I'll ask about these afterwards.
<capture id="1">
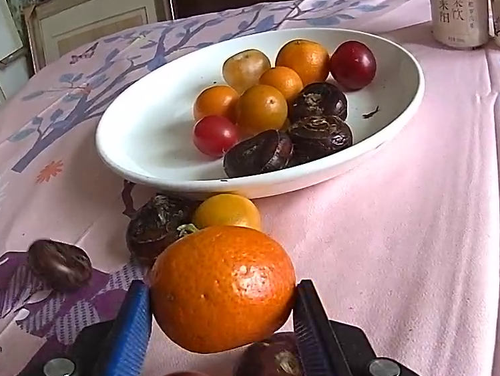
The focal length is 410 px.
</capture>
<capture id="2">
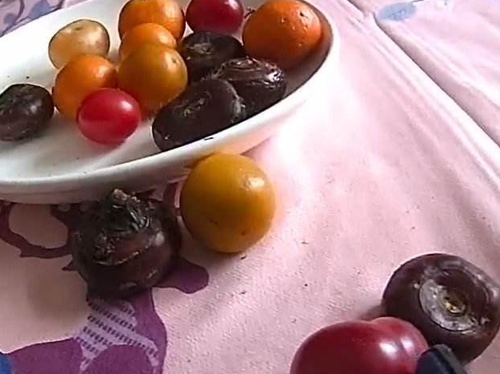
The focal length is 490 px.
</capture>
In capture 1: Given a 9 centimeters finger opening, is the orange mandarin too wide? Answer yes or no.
no
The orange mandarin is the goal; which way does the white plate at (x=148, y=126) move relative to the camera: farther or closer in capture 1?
closer
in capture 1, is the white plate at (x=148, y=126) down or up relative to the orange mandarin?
up
